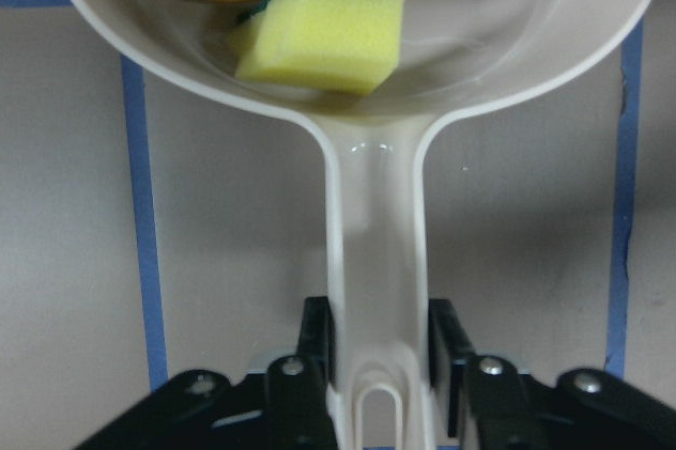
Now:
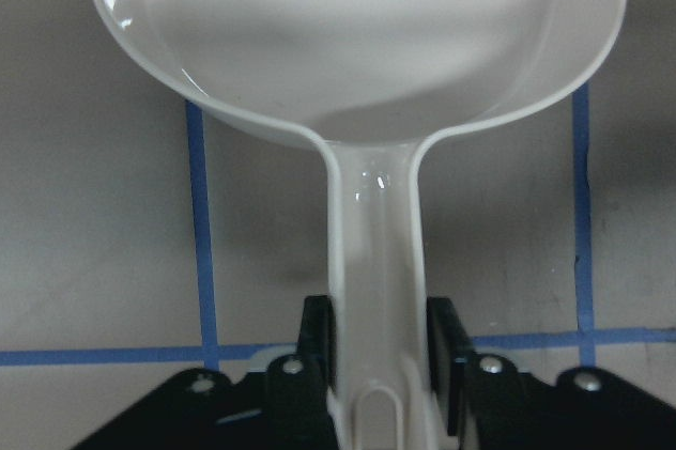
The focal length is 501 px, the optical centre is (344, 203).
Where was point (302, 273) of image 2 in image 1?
hidden
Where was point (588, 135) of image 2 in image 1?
[632, 216]
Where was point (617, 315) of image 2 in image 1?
hidden
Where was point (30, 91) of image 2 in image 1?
out of view
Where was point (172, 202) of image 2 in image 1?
[116, 286]
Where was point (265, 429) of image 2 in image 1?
on the gripper
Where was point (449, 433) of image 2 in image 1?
on the gripper
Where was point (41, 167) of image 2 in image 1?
out of view
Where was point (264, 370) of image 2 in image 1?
on the gripper
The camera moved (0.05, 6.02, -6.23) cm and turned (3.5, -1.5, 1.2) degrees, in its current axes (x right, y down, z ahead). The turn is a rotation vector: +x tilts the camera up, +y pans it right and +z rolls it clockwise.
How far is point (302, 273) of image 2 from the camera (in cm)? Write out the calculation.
Same point in image 1: hidden, so can't triangulate
Depth by eye ≈ 31.5 cm
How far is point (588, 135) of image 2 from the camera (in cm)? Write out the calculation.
Same point in image 1: (632, 216)
Lens distortion: small
Corrected for the turn = (632, 216) rotated by (-3.5, 1.5, -1.2) degrees = (651, 241)
Shift in y = 241 - 135 = 106 px
Pixels from centre = 241 - 203 = 38 px
Depth = (focal length * move down - pixels from centre * move ahead) / shift = (501 * 6.02 - 38 * (-6.23)) / 106 = (3016.02 - (-236.74)) / 106 = 3252.76 / 106 = 30.7 cm
